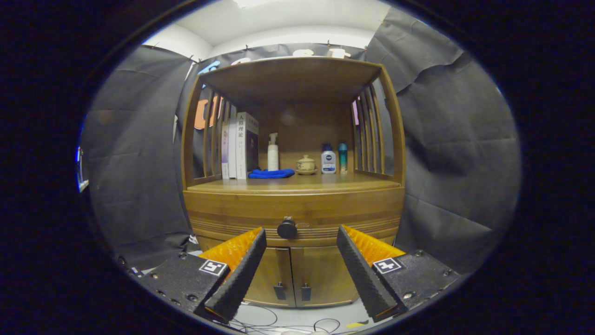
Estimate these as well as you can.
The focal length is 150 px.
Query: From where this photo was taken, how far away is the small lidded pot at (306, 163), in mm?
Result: Looks like 571 millimeters.
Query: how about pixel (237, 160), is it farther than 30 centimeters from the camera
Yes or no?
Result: Yes.
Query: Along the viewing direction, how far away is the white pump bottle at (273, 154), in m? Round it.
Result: It's roughly 0.60 meters from the lens.
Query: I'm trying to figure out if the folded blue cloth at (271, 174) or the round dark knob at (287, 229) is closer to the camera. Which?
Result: That would be the round dark knob.
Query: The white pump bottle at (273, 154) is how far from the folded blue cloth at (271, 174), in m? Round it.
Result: It's about 0.13 meters.
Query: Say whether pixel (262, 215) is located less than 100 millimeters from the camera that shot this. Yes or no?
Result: No.
